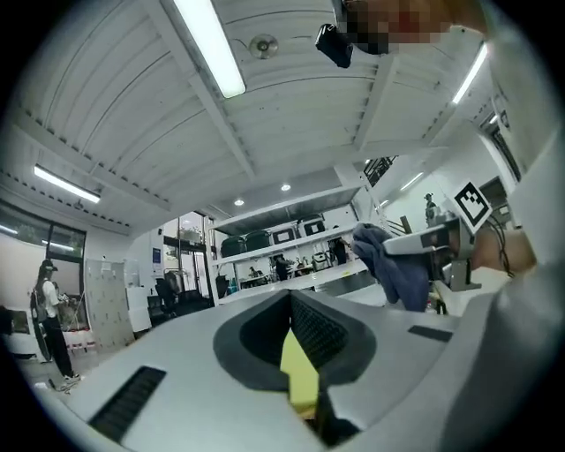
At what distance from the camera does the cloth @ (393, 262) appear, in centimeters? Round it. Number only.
17

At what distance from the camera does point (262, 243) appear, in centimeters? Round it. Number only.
151

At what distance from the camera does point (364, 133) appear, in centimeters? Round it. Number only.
173

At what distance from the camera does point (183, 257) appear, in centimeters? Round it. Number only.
450

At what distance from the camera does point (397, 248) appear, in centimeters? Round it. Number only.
16

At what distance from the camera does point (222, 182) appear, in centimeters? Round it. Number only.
225

